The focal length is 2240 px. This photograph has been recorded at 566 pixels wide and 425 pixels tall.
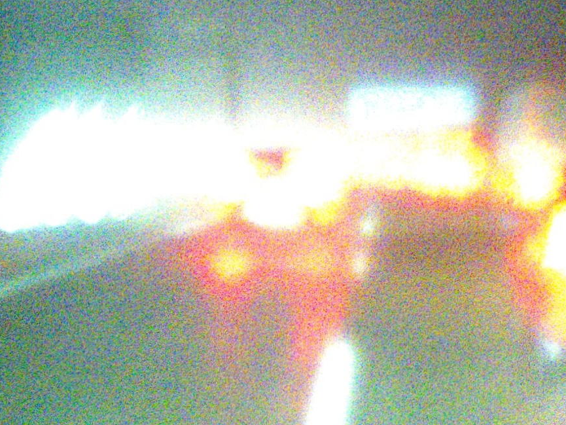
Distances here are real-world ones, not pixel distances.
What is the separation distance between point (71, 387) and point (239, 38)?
23.0m

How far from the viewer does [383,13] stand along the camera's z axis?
120 ft

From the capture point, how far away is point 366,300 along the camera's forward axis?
121 feet

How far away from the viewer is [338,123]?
1448 inches

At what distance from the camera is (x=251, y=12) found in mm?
36682

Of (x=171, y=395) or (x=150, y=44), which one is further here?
(x=150, y=44)

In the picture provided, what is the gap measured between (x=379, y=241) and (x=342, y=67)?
343 centimetres

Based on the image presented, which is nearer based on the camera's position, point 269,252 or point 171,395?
point 171,395

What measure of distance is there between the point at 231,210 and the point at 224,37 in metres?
3.33

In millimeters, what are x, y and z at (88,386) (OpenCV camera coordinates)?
(-1206, 1074, 13968)

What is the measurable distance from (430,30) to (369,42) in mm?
1012

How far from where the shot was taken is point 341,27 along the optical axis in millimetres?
36577

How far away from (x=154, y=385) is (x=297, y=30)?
74.7 ft

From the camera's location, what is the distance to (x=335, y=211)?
114 feet

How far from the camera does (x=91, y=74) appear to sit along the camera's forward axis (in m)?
36.6

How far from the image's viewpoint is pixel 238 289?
36992mm

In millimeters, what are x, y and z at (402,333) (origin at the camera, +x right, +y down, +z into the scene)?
(1961, 1966, 36636)

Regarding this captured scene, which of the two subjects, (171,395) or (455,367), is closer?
(171,395)

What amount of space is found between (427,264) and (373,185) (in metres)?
2.54

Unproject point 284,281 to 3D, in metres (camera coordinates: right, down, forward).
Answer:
(0.03, 1.12, 36.71)

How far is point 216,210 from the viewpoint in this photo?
3485 cm
